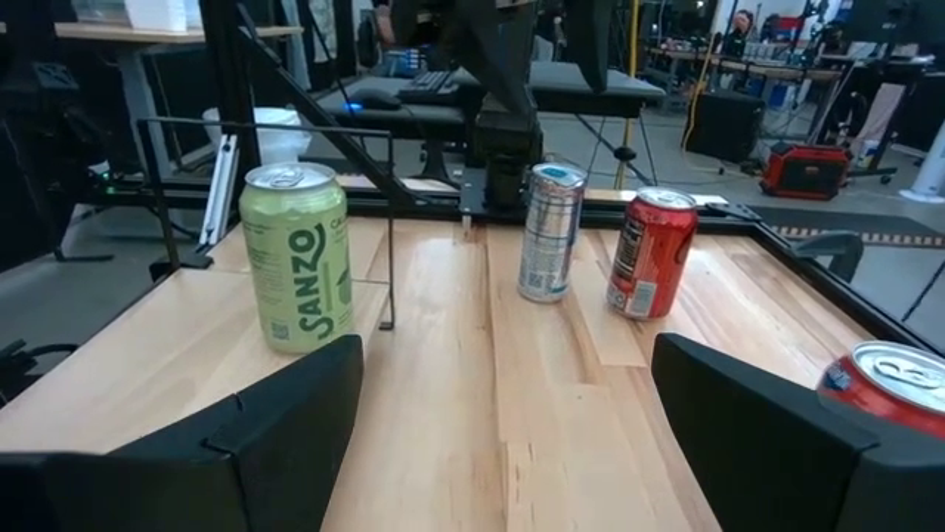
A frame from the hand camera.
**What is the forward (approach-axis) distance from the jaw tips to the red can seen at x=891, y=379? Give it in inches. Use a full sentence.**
Along where the gripper points, the separation between its tips and the red can seen at x=891, y=379 is 3.9 inches.

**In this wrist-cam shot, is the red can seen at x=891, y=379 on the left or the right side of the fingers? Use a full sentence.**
The red can seen at x=891, y=379 is positioned to the gripper's right.

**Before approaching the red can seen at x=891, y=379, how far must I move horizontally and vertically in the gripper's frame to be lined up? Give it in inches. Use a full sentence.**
The alignment correction needed for the red can seen at x=891, y=379 in the gripper frame is 7.5 inches to the right and 2.9 inches down.

